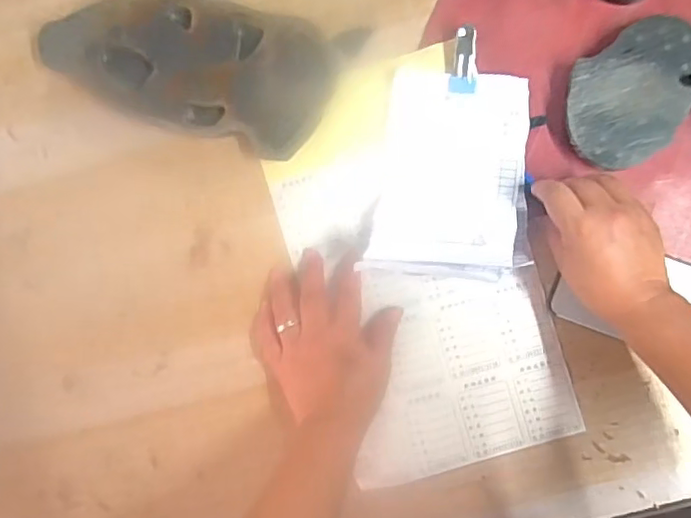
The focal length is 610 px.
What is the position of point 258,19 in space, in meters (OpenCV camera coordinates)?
(-0.070, -0.200, 0.524)

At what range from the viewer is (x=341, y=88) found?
1.706ft

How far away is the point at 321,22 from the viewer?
0.523 metres

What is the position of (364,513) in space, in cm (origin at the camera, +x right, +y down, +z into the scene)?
(1.9, 21.9, 52.0)

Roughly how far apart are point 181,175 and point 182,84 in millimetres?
77

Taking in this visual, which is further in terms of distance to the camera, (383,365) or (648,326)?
(383,365)

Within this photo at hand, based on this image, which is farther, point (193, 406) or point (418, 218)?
point (193, 406)

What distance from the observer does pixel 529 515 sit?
1.650 feet

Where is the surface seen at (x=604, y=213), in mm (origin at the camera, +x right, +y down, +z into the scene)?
(188, -33, 419)

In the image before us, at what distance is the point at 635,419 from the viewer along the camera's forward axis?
49.1 centimetres

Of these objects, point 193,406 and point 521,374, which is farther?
point 193,406

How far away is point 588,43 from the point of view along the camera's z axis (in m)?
0.500

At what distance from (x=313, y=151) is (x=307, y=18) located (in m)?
0.111

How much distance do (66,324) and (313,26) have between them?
34.8cm

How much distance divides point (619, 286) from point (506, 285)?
11.2cm

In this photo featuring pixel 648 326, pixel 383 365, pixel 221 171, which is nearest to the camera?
pixel 648 326

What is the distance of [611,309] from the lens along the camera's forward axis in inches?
16.31

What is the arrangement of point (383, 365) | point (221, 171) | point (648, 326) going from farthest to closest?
point (221, 171) → point (383, 365) → point (648, 326)

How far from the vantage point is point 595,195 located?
43.3 cm

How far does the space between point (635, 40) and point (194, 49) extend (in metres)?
0.364

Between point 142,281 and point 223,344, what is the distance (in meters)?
0.093

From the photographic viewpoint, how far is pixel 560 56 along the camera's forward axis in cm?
50.6

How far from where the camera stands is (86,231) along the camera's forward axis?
0.579 m
